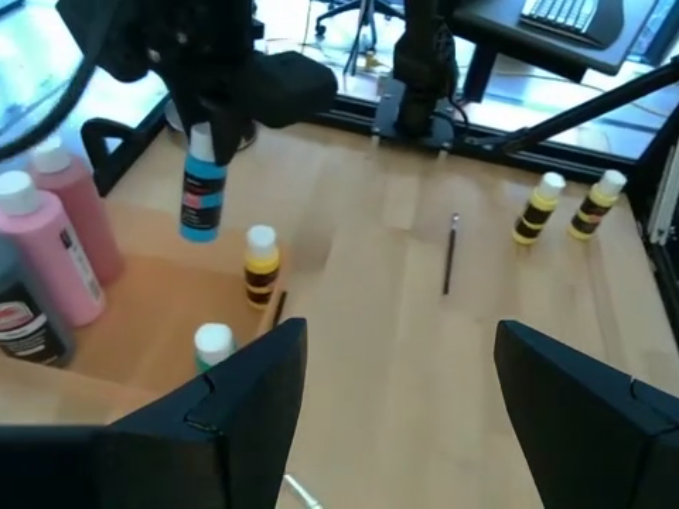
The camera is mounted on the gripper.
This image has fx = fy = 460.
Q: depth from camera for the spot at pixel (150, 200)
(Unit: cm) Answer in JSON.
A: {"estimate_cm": 58.3}
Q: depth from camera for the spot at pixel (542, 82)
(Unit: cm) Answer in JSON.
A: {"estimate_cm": 262.3}
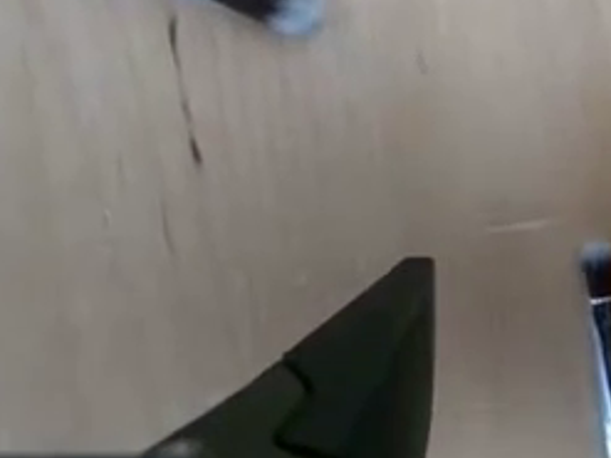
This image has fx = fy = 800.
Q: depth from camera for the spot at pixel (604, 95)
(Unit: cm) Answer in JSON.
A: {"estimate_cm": 9.4}
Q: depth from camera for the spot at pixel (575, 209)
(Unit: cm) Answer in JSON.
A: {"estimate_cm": 9.6}
